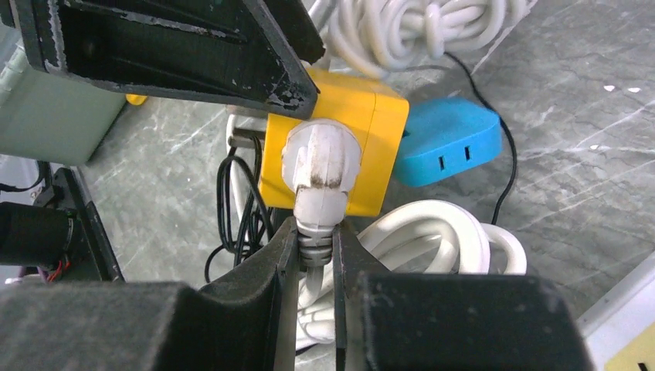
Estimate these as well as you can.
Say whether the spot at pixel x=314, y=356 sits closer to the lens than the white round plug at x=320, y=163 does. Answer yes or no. No.
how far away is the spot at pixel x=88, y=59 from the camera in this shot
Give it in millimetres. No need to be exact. 101 millimetres.
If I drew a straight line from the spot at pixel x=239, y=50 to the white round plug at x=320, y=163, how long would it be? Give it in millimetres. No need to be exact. 47 millimetres.
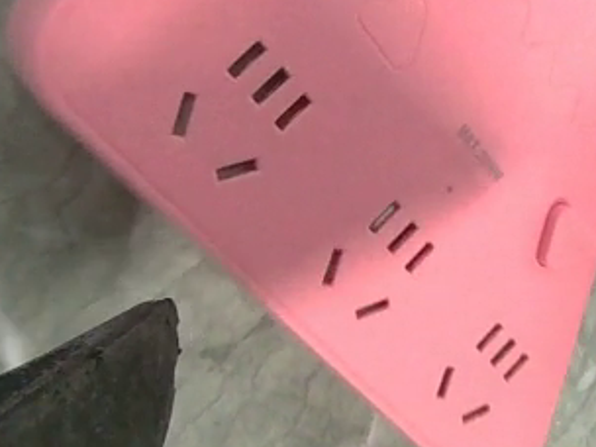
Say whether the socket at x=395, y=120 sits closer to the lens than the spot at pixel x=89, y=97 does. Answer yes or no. No.
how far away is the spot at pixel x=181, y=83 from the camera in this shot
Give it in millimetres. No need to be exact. 145 millimetres.
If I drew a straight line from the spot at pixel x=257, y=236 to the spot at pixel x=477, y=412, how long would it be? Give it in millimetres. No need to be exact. 73 millimetres.
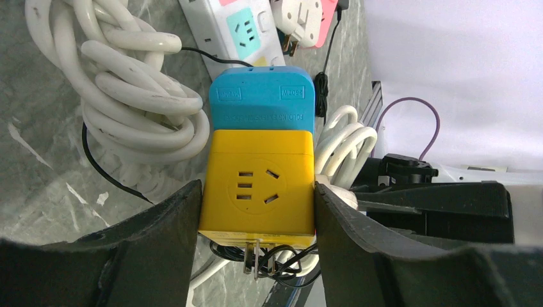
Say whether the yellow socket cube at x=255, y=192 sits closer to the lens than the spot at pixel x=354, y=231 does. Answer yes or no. No.
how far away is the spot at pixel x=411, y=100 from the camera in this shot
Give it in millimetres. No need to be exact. 706 millimetres.
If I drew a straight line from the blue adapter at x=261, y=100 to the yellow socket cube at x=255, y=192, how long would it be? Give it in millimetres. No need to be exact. 48 millimetres.
